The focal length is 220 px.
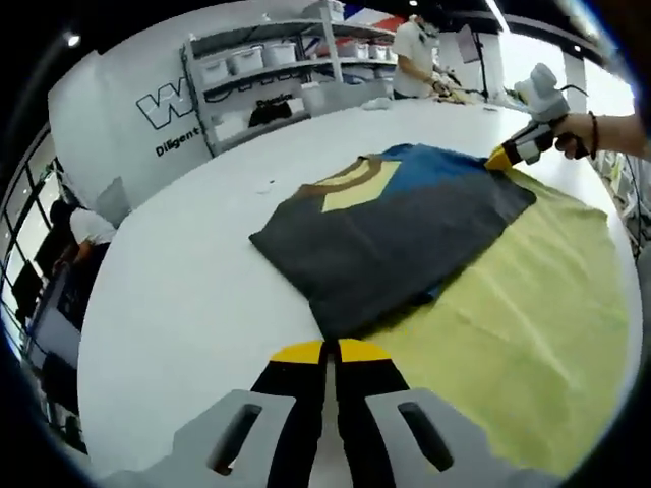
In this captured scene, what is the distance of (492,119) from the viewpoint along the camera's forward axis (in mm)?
568

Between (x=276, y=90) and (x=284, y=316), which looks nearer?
(x=284, y=316)

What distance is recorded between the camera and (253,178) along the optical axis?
38.8 centimetres

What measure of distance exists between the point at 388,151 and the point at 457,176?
13.8cm

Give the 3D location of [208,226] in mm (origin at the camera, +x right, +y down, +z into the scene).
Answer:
(-182, -27, 284)

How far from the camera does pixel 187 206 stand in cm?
37.9

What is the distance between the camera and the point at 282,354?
3.48 inches

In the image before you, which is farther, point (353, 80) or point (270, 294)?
point (353, 80)

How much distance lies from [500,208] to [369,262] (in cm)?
16.4

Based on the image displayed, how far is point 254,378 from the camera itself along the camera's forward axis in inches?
4.49

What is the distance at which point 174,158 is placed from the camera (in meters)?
1.732

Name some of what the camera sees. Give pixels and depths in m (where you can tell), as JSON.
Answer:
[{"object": "white counter", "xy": [173, 305], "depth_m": 0.177}, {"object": "yellow template", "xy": [529, 325]}, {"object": "folded garment", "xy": [392, 234], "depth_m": 0.180}]

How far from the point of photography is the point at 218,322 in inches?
6.02

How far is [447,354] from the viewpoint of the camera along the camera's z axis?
0.100 metres

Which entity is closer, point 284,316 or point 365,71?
point 284,316

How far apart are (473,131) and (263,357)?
63.8 cm

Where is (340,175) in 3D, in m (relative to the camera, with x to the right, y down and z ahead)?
(0.014, -0.099, 0.300)

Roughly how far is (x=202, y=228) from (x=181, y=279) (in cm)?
10.2
